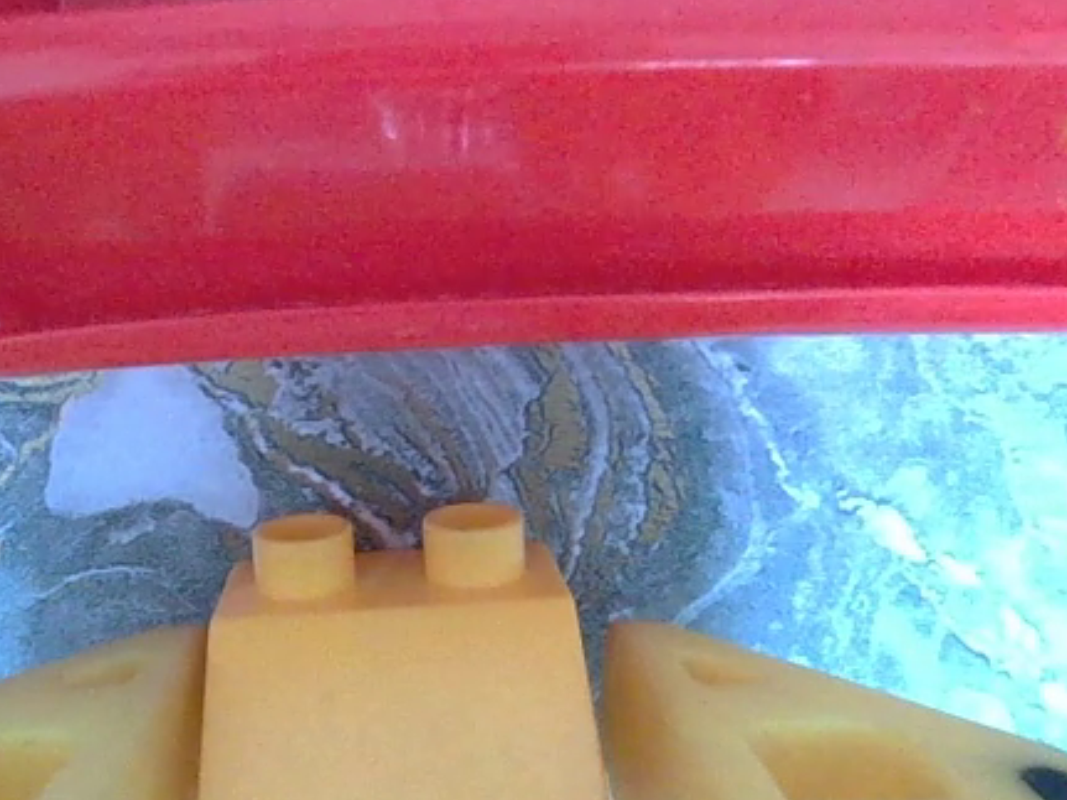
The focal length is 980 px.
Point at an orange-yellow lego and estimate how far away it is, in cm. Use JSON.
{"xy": [399, 709], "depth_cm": 7.2}
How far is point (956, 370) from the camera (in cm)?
9.9
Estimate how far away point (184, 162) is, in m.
0.054
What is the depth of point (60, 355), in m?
0.063
